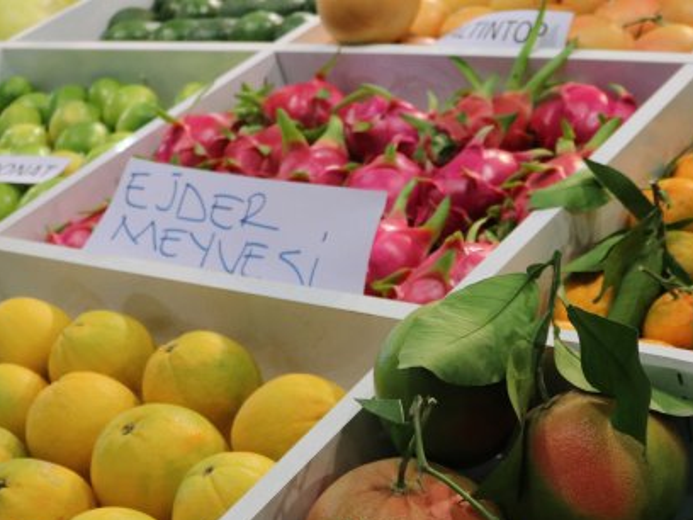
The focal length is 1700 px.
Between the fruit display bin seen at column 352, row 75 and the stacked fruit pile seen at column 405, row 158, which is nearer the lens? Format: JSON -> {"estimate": "stacked fruit pile"}
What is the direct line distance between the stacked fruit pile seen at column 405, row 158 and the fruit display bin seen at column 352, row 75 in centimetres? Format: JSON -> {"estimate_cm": 26}
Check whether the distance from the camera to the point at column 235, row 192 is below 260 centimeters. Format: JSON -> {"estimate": true}
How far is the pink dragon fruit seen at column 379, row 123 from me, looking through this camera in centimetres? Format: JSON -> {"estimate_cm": 141}
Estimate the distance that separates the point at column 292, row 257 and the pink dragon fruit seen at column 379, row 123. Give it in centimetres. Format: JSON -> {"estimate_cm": 23}
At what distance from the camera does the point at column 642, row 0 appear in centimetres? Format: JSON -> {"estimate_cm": 160}
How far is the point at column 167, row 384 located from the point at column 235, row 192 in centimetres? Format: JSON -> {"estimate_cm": 22}
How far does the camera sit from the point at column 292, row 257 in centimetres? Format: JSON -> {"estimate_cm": 122}
